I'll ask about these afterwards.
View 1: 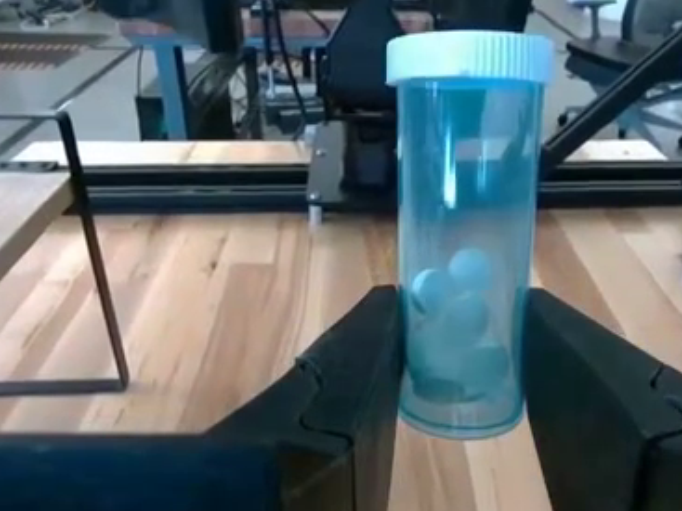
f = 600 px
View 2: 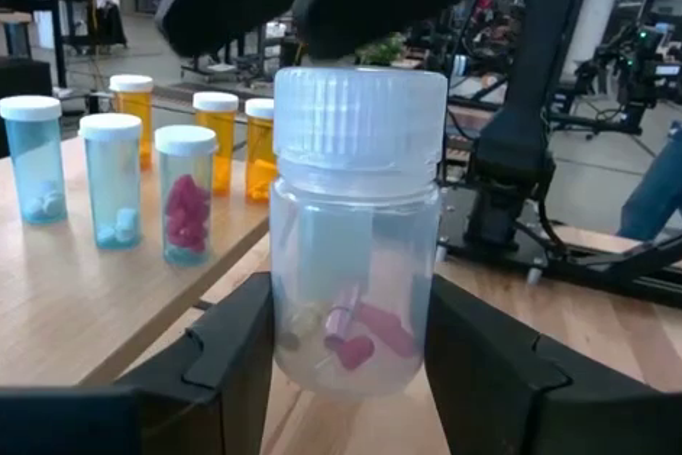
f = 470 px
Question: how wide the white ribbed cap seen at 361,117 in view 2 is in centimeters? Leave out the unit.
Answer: 1.7

